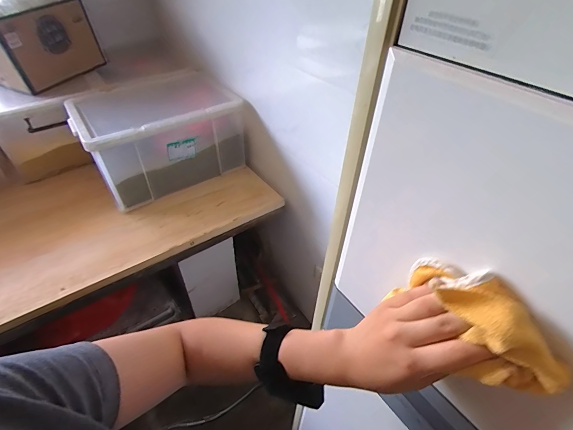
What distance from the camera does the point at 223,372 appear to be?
0.366 metres

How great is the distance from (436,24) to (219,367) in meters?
0.383

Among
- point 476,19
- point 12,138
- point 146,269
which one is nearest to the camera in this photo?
point 476,19

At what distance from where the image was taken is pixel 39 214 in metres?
1.174

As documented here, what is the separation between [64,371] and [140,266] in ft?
2.824

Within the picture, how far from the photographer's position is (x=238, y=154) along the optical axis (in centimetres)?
143.5

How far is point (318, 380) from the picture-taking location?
31.9 centimetres

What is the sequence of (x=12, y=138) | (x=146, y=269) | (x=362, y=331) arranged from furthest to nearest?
1. (x=12, y=138)
2. (x=146, y=269)
3. (x=362, y=331)

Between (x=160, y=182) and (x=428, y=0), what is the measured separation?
1204 mm

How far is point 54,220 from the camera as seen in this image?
1.180m

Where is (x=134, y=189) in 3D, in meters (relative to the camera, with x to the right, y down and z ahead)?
(-0.580, -0.097, 1.208)

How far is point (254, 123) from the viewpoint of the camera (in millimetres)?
1393

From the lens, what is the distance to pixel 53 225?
1.171 m

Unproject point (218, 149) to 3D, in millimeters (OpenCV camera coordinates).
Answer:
(-292, -281, 1353)

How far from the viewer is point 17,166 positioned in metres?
1.284

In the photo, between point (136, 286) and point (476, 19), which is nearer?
point (476, 19)

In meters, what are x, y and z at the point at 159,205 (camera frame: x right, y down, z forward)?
(-0.501, -0.038, 1.246)

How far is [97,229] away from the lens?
1176mm

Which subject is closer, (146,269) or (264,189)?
(146,269)

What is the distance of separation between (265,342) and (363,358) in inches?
4.42

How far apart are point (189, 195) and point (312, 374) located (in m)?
1.101

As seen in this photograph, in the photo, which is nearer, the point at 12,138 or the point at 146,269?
the point at 146,269

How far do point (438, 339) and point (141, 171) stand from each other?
3.830ft
